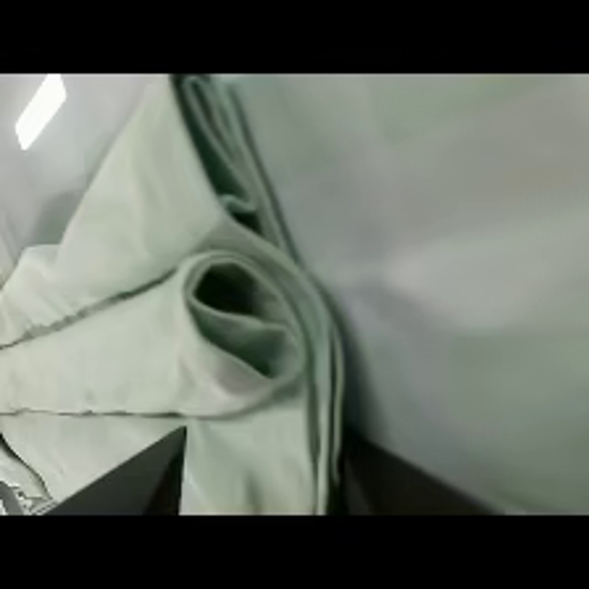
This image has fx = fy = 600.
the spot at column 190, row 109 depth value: 164 millimeters.
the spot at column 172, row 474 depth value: 173 millimeters.
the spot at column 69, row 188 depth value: 263 millimeters.
